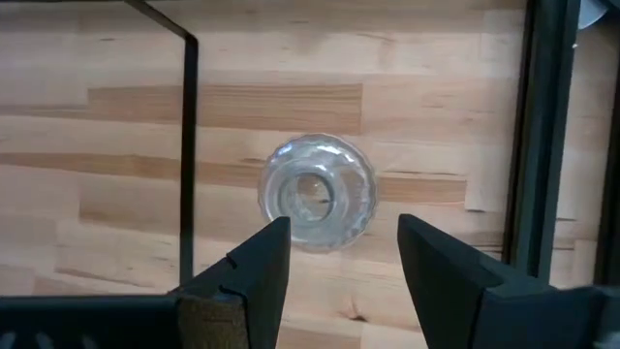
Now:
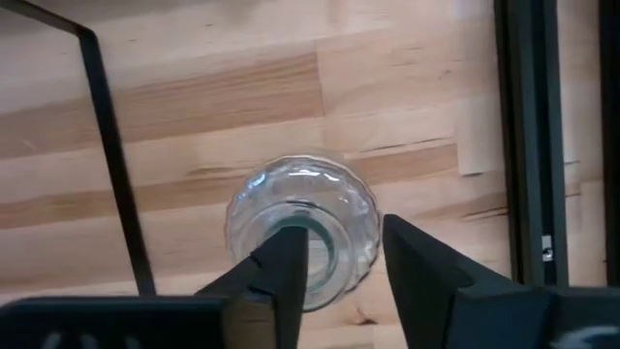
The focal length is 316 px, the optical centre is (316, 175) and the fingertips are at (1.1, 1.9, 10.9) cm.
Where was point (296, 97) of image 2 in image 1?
[340, 116]
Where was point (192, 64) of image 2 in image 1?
[264, 76]
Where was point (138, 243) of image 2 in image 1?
[189, 208]
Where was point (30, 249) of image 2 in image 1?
[111, 193]
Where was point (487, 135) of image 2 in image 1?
[495, 180]
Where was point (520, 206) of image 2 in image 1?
[512, 246]
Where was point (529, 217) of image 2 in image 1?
[517, 256]
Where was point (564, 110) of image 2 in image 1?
[566, 169]
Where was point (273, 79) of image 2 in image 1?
[325, 99]
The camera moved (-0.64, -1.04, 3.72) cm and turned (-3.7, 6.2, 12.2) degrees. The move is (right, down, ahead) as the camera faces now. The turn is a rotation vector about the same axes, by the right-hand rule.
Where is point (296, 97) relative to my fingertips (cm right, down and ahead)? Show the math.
Match in image 1: (340, 116)
Lens distortion: small
Corrected for the turn = (340, 116) rotated by (3.7, -6.2, -12.2) degrees = (291, 95)
Parallax in x = 291 - 296 = -5 px, too small to triangulate
Estimated depth: about 18.1 cm
Right of the camera = (x - centre x) * depth / focal length = (296 - 316) * 18.1 / 316 = -1.1 cm
Down from the camera = (y - centre y) * depth / focal length = (97 - 175) * 18.1 / 316 = -4.5 cm
From the fingertips = (right, down, depth) - fingertips = (-1.1, -4.5, 18.1) - (1.1, 1.9, 10.9) = (-2.2, -6.4, 7.2) cm
Is that point where the fingertips would close? no
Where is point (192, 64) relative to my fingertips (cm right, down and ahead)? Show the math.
Match in image 1: (264, 76)
Lens distortion: small
Corrected for the turn = (264, 76) rotated by (3.7, -6.2, -12.2) degrees = (204, 68)
Parallax in x = 204 - 192 = 12 px
Pixels from centre = 204 - 316 = -112 px
Depth = (focal length * move right - pixels from centre * move ahead) / parallax = (316 * (-0.64) - (-112) * 3.72) / 12 = (-202.24 - (-416.64)) / 12 = 214.4 / 12 = 17.9 cm
Right of the camera = (x - centre x) * depth / focal length = (192 - 316) * 17.9 / 316 = -7.0 cm
Down from the camera = (y - centre y) * depth / focal length = (64 - 175) * 17.9 / 316 = -6.3 cm
From the fingertips = (right, down, depth) - fingertips = (-7.0, -6.3, 17.9) - (1.1, 1.9, 10.9) = (-8.1, -8.2, 7.0) cm
Is that point where the fingertips would close? no
